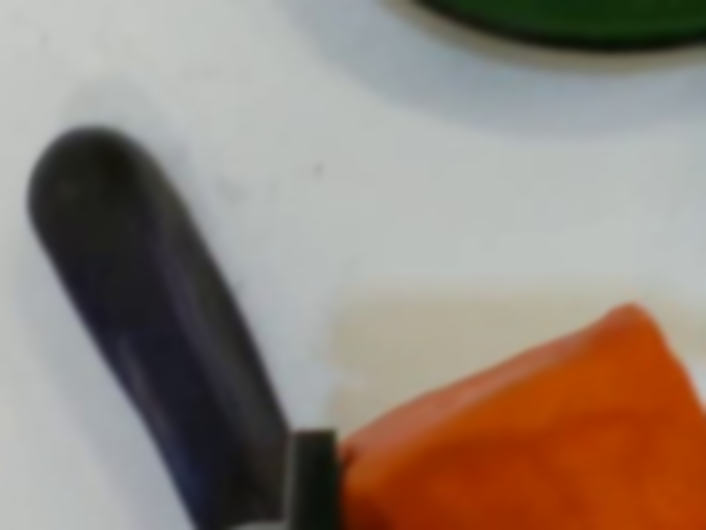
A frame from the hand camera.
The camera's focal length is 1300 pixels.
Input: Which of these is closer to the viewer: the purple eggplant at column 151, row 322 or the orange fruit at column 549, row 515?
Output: the orange fruit
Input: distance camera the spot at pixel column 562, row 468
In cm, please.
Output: 16.9cm
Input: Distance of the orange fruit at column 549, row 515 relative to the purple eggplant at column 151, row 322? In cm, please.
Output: 22.0cm
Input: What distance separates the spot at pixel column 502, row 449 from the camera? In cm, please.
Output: 17.1cm
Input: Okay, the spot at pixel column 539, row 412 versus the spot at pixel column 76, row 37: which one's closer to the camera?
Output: the spot at pixel column 539, row 412
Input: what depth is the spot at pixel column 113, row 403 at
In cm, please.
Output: 41.2cm
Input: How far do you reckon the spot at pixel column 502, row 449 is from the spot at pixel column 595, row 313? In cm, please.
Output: 20.8cm
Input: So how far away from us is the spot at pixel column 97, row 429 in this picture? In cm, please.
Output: 41.3cm
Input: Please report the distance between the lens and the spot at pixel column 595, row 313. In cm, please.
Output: 37.2cm
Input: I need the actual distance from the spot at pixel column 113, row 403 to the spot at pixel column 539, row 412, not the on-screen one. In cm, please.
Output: 25.9cm
